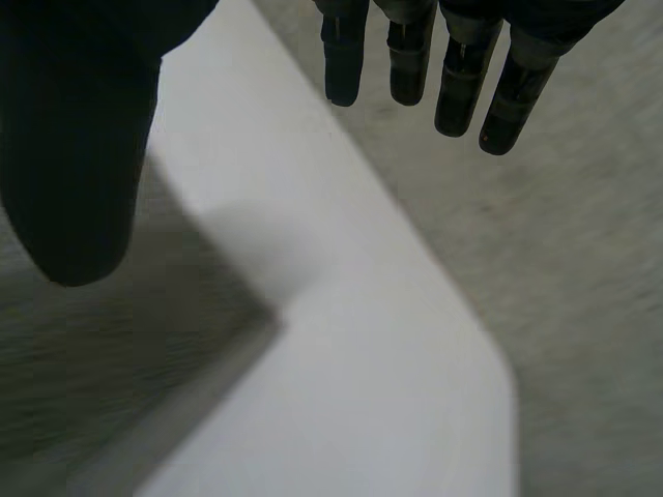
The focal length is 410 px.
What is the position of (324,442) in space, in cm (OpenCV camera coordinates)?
(-0.2, 16.0, 32.9)

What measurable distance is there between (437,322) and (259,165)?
1.021 ft

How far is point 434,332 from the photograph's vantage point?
52.3 centimetres

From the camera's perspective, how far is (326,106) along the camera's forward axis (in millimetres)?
618

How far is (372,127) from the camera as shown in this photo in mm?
617

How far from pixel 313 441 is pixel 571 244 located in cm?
45.1

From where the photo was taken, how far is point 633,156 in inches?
19.88

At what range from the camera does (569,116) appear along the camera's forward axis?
0.517m

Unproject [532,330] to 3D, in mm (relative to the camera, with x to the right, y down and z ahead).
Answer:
(312, 131, 618)

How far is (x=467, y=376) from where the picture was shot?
0.537 metres

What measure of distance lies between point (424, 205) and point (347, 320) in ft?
0.929

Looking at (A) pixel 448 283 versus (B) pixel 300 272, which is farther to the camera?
(A) pixel 448 283

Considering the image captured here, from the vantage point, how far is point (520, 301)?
0.612m

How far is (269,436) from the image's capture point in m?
0.298

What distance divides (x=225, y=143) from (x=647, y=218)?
0.529 m

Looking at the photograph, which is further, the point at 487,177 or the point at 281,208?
the point at 487,177

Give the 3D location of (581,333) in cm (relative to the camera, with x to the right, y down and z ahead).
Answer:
(37.2, 13.0, 59.3)

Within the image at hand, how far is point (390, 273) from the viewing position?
0.507 metres

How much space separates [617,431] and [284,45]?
2.562 ft

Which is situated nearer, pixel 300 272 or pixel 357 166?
pixel 300 272

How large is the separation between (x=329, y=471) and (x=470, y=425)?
0.240 metres
